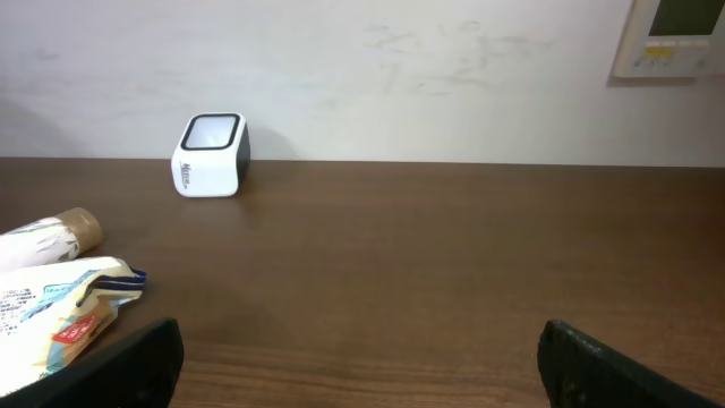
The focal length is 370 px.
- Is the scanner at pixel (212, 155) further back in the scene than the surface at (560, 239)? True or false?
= True
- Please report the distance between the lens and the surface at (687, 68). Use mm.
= 522
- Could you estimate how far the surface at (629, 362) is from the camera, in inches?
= 2.7
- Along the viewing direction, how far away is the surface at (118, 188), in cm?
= 55.5
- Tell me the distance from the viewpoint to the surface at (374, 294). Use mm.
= 354
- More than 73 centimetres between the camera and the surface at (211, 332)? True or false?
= False
